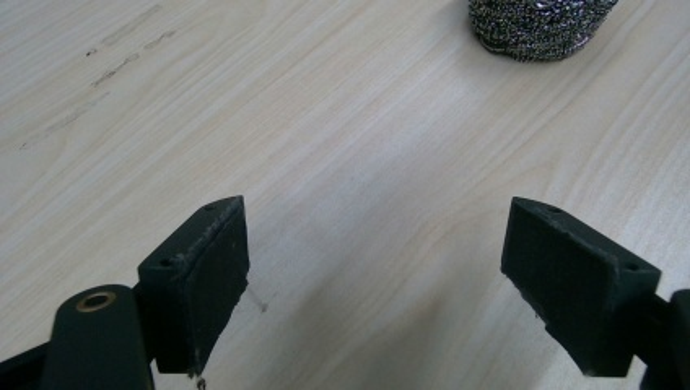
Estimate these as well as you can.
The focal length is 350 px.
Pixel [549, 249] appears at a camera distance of 80mm.
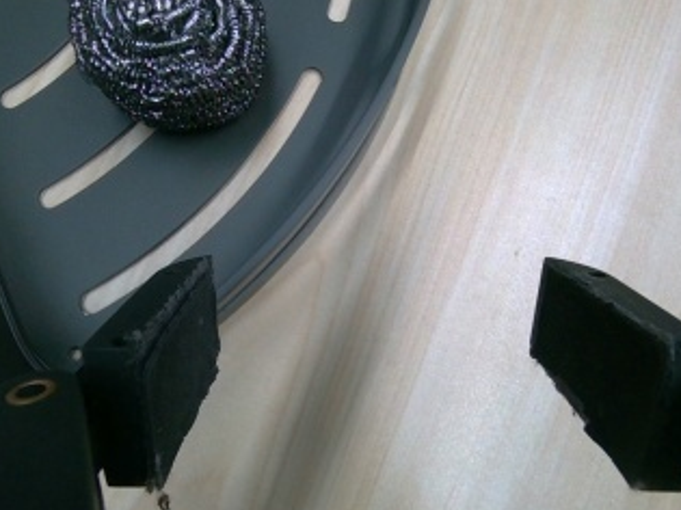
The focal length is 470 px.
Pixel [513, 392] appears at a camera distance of 163mm.
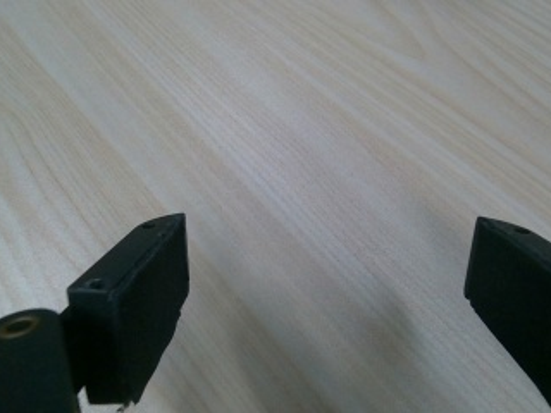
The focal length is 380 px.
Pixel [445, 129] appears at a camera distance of 154mm.
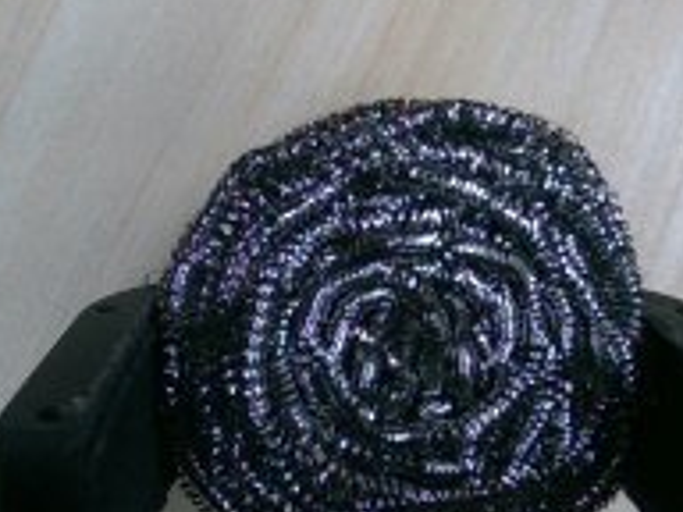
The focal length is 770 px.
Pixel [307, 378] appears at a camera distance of 70mm.
